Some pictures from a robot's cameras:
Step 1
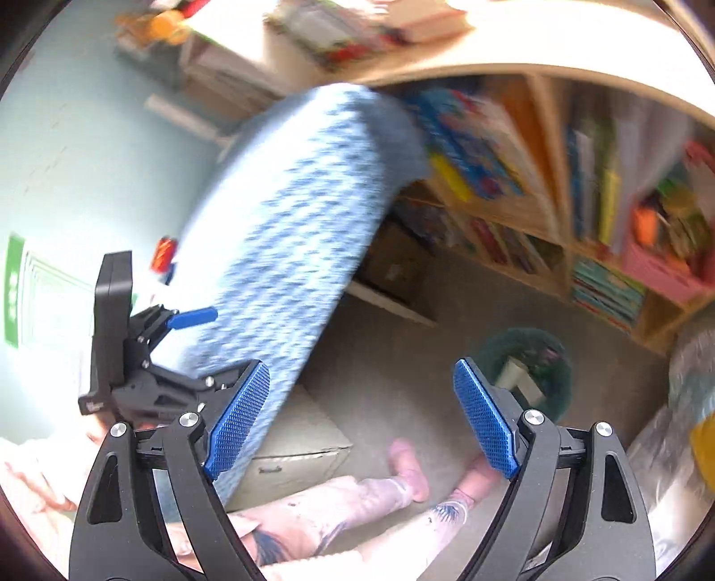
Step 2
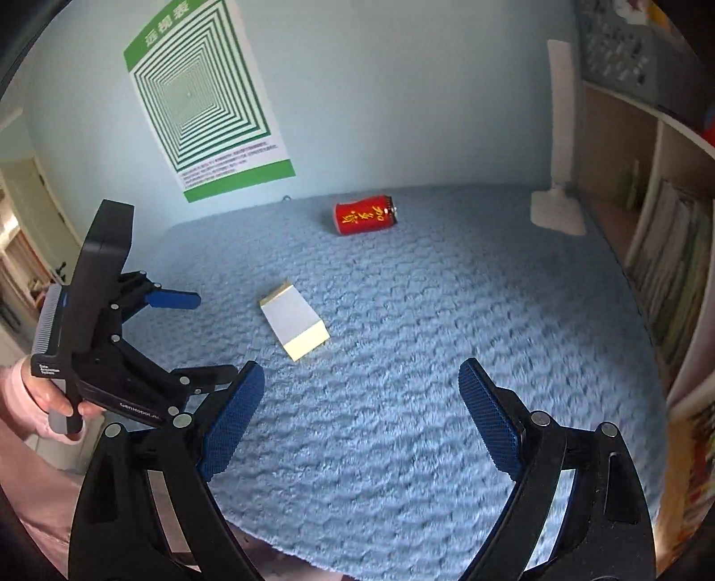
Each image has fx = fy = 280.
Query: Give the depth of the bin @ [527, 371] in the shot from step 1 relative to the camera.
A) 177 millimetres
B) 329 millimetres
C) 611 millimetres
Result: C) 611 millimetres
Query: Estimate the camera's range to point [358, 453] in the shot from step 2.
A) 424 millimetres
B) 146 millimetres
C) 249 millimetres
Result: C) 249 millimetres
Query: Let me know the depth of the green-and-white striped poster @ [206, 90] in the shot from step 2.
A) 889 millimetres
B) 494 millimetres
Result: B) 494 millimetres
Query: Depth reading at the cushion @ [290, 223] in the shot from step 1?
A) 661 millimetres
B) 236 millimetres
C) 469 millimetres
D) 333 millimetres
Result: D) 333 millimetres
